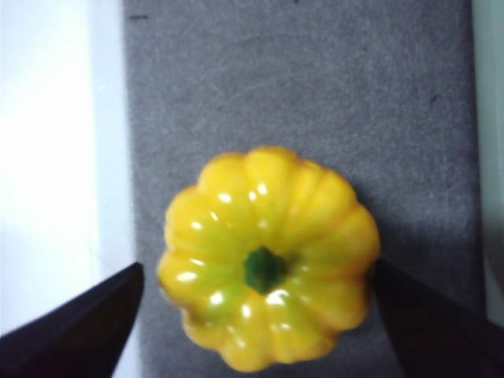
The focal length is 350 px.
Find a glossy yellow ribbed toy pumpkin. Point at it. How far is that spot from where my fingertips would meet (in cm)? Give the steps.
Where the fingertips would meet: at (261, 273), depth ~ 12.3 cm
Glossy yellow ribbed toy pumpkin: at (268, 259), depth ~ 10.6 cm
Forward = object depth - fingertip depth = 10.6 - 12.3 = -1.7 cm
Right of the fingertips ~ 0.2 cm
Down from the fingertips ~ -0.8 cm
Straight-line distance = sqrt(forward**2 + right**2 + down**2) = sqrt((-1.7)**2 + 0.2**2 + (-0.8)**2) = 1.9 cm
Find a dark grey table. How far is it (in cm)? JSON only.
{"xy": [315, 94], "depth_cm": 16.4}
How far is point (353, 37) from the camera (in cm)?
16.3
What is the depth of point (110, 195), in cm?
16.8
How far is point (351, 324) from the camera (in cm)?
11.3
